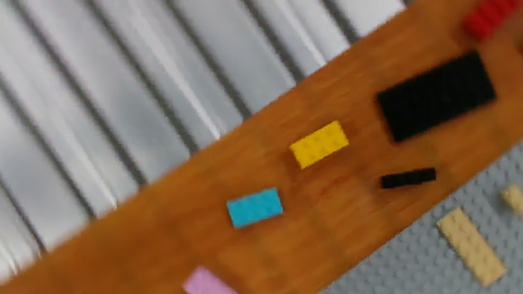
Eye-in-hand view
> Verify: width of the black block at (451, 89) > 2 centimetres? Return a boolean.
true
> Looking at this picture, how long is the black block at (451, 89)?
about 6 centimetres
